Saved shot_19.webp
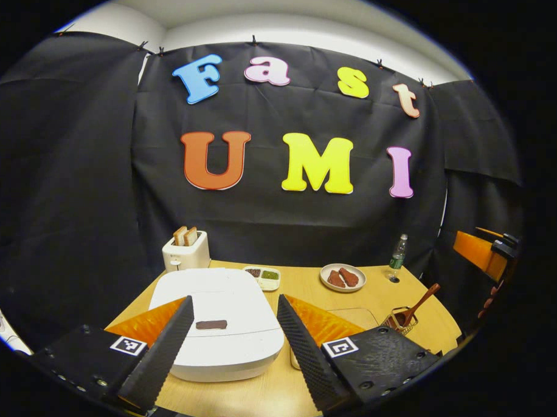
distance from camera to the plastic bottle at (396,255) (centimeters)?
64.5 cm.
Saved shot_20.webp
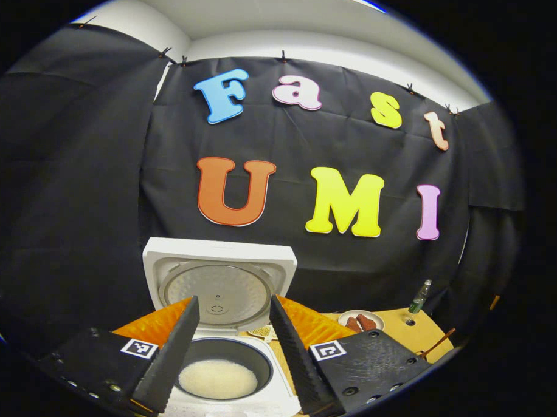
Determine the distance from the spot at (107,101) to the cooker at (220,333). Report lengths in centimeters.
It's about 92.1 cm.
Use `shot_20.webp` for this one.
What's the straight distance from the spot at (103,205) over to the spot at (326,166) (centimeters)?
About 87.1 cm, straight-line.
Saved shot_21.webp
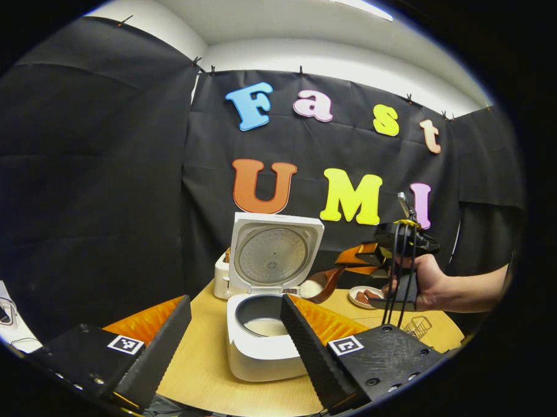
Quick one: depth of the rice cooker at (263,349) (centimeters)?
It's 22.6 cm away.
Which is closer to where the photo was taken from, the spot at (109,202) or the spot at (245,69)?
I'd say the spot at (109,202).
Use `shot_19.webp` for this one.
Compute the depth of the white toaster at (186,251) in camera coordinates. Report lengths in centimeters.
Around 52.3 cm.
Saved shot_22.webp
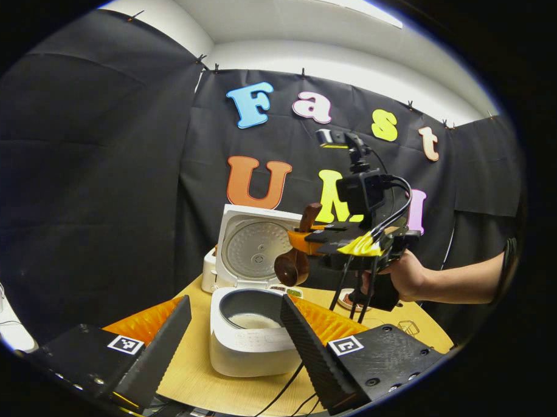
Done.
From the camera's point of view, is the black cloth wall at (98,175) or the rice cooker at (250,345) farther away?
The black cloth wall sits farther back.
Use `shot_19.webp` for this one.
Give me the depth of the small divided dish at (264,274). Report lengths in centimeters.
Approximately 67.5 cm.
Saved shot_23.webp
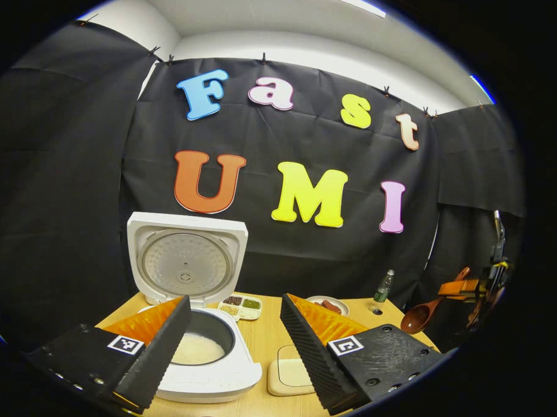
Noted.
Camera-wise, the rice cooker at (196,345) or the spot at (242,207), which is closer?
Should be the rice cooker at (196,345).
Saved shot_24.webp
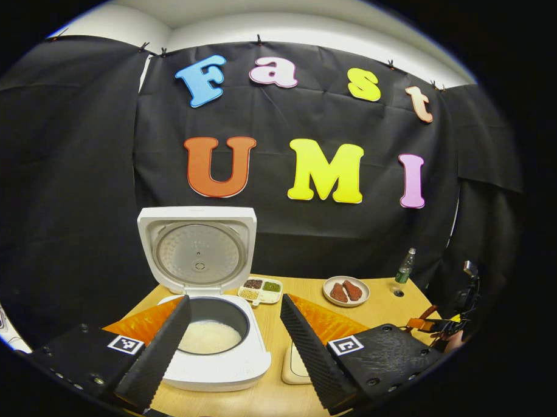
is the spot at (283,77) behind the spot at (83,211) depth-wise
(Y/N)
Y
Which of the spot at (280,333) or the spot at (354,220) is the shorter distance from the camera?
The spot at (280,333), by the look of it.
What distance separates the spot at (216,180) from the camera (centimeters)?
I'd estimate 77.2 cm.
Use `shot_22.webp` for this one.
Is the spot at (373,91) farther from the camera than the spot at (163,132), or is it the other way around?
The spot at (373,91) is more distant.
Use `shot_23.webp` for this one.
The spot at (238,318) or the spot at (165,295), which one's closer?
The spot at (165,295) is closest.
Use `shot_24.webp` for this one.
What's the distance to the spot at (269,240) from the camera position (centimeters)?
80.9 cm or so.
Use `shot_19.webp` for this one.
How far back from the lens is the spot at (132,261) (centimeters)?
Close to 68.3 cm.
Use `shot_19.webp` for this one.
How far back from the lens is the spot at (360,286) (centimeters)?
Estimated at 59.5 cm.
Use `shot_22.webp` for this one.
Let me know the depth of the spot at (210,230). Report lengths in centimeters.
I'd estimate 88.2 cm.
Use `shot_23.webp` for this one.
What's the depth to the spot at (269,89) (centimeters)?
It's roughly 77.4 cm from the lens.
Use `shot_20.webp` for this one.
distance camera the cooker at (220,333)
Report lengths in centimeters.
Maybe 29.6 cm.
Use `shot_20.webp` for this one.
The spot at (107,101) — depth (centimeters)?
It's 39.8 cm away.
